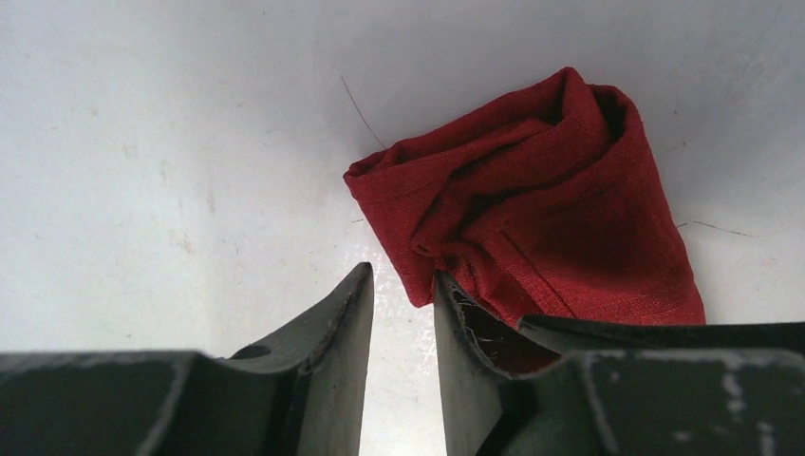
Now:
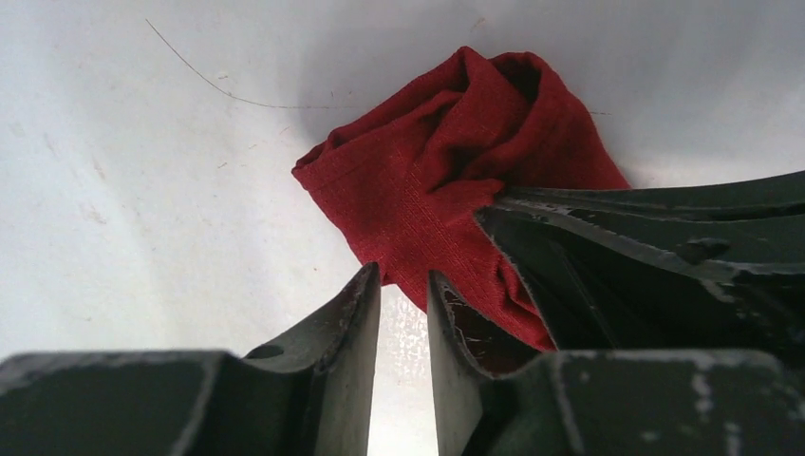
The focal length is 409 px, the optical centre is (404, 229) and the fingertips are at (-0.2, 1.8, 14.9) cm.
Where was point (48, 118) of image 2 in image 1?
[175, 146]
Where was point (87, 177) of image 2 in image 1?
[195, 208]
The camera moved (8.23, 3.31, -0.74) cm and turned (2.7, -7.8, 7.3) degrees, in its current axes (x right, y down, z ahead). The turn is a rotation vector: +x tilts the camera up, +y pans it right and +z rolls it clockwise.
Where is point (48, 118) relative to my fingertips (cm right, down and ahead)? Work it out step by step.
In image 1: (175, 146)
Lens distortion: small
With the camera's turn undone = (175, 146) rotated by (-2.7, 7.8, -7.3) degrees = (238, 195)
Shift in x = 238 − 48 = 190 px
Pixels from centre = 238 − 404 = -166 px
Depth = (focal length × move right − pixels from centre × move ahead) ÷ shift = (409 × 8.23 − (-166) × (-0.74)) ÷ 190 = (3366.07 − 122.84) ÷ 190 = 3243.23 ÷ 190 = 17.1 cm
Right of the camera = (x − centre x) × depth ÷ focal length = (48 − 404) × 17.1 ÷ 409 = -14.9 cm
Down from the camera = (y − centre y) × depth ÷ focal length = (118 − 229) × 17.1 ÷ 409 = -4.6 cm
From the fingertips = (right, down, depth) − fingertips = (-14.9, -4.6, 17.1) − (-0.2, 1.8, 14.9) = (-14.7, -6.4, 2.2) cm
Between the fingers? no
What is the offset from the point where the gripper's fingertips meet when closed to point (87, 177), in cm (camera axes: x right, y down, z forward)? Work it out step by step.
In image 1: (195, 208)
Lens distortion: small
With the camera's turn undone = (195, 208) rotated by (-2.7, 7.8, -7.3) degrees = (261, 250)
Shift in x = 261 − 87 = 174 px
Pixels from centre = 261 − 404 = -143 px
Depth = (focal length × move right − pixels from centre × move ahead) ÷ shift = (409 × 8.23 − (-143) × (-0.74)) ÷ 174 = (3366.07 − 105.82) ÷ 174 = 3260.25 ÷ 174 = 18.7 cm
Right of the camera ≈ -14.7 cm
Down from the camera ≈ -2.4 cm
From the fingertips = (right, down, depth) − fingertips = (-14.7, -2.4, 18.7) − (-0.2, 1.8, 14.9) = (-14.5, -4.2, 3.8) cm
Between the fingers? no
